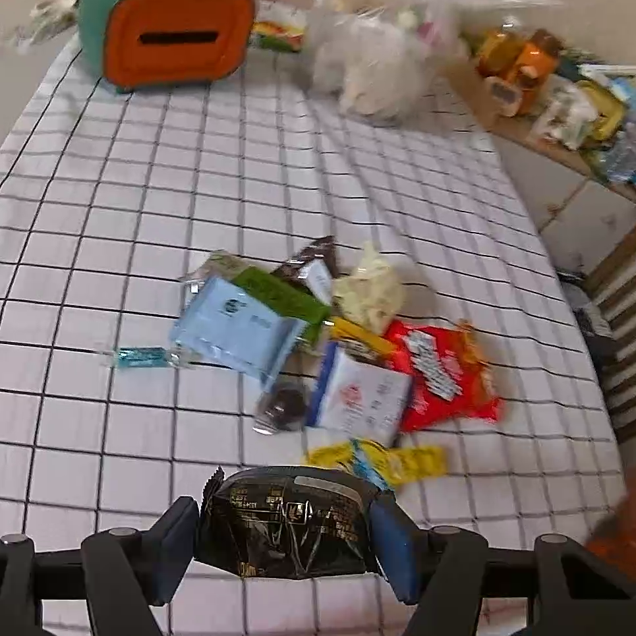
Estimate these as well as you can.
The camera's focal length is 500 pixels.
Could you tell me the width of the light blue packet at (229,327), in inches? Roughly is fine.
2
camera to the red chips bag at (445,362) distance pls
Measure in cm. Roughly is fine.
39
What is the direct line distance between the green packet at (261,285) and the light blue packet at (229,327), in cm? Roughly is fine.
5
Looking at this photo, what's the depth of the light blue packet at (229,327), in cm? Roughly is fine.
36
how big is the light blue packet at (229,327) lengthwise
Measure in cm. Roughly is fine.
8
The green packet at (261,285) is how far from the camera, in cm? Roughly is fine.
38
